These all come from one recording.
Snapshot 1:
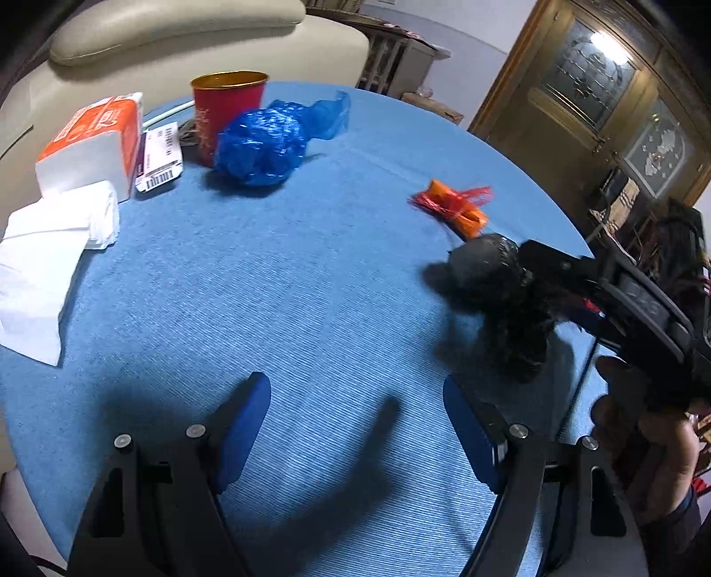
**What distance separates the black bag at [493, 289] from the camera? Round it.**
7 in

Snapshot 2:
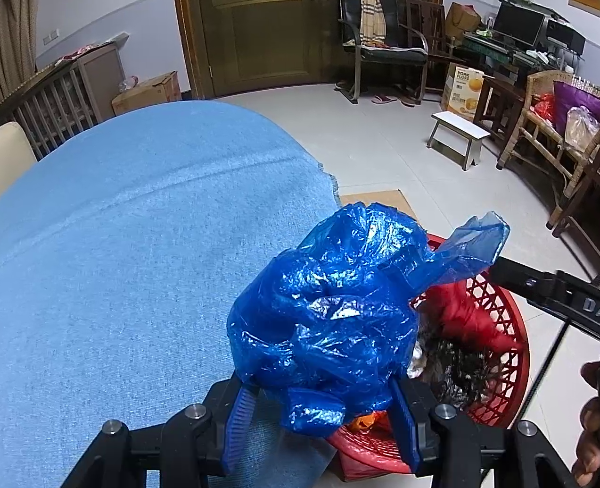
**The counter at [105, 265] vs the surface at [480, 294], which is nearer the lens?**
The counter at [105, 265]

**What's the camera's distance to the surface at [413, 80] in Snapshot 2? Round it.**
83 in

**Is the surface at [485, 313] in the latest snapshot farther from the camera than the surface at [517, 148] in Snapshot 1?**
No

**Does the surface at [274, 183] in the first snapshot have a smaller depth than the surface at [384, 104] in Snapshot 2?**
Yes

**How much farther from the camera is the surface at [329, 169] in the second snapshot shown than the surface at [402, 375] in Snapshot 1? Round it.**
49 in

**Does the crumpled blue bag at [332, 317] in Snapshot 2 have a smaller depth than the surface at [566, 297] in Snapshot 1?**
Yes

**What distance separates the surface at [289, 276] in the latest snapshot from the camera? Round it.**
3 in

